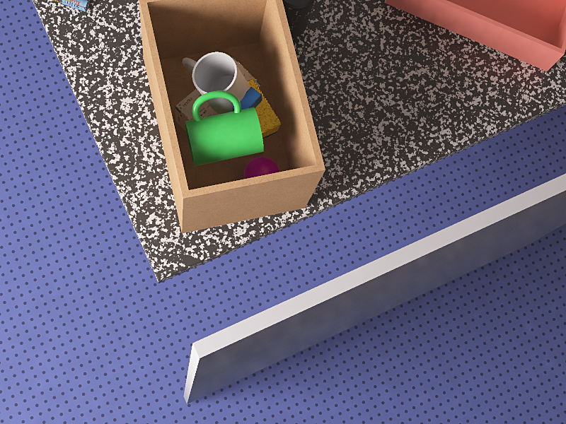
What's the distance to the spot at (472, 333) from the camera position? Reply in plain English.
2.44 m, roughly.
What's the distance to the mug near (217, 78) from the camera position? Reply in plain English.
1.47 m, roughly.
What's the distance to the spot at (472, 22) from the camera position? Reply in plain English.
1.61 m, roughly.
